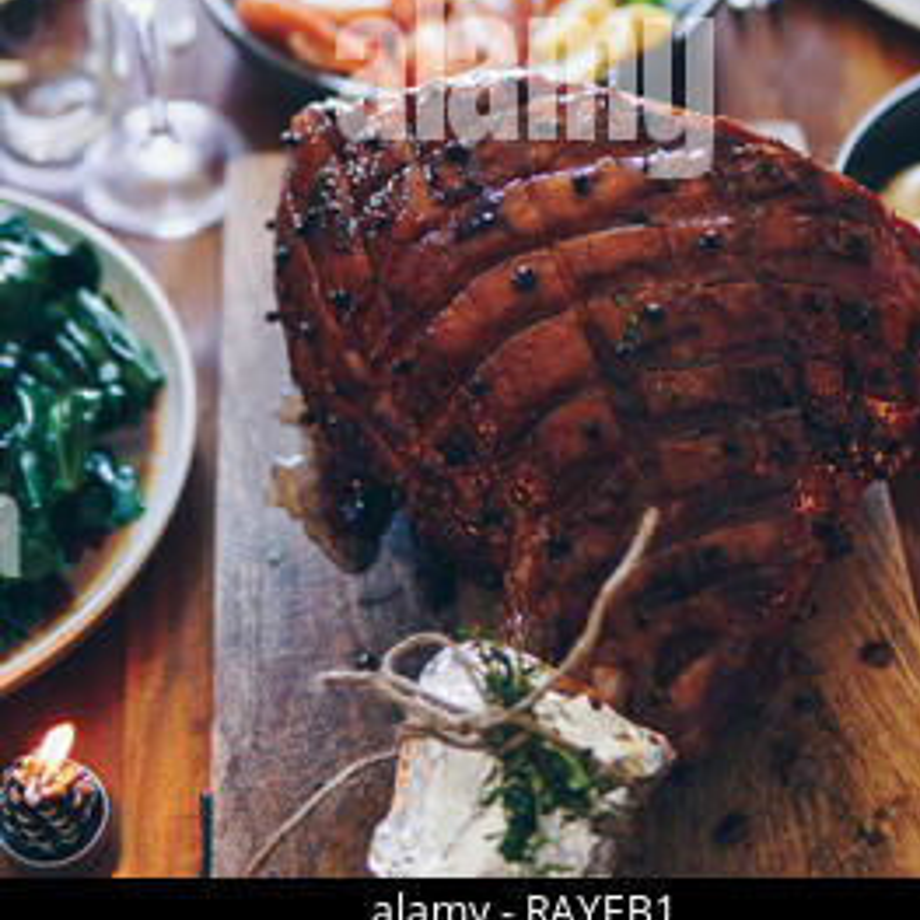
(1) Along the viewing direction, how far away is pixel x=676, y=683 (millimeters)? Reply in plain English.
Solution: The camera sees pixel x=676, y=683 at a depth of 971 millimeters.
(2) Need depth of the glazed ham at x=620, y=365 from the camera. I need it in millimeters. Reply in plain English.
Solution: Along the camera's viewing axis, the glazed ham at x=620, y=365 is 991 millimeters out.
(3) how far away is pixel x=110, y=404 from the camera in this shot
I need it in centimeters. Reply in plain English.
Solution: The camera sees pixel x=110, y=404 at a depth of 109.4 centimeters.
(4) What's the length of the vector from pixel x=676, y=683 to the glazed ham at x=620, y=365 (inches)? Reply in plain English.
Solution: distance from pixel x=676, y=683 to the glazed ham at x=620, y=365 is roughly 4.7 inches
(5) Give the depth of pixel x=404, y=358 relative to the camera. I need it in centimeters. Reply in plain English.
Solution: The distance from the camera to pixel x=404, y=358 is 101.4 centimeters.
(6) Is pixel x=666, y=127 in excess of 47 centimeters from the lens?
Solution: yes
